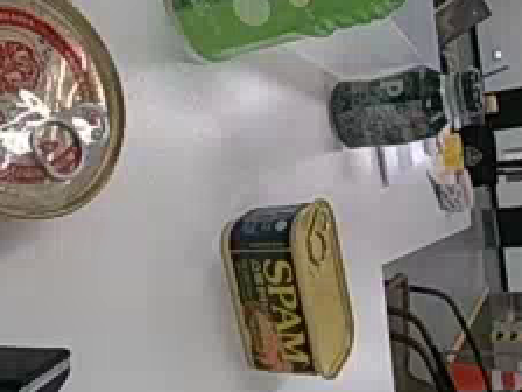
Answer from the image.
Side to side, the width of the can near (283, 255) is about 0.070 m.
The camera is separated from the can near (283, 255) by 0.274 m.
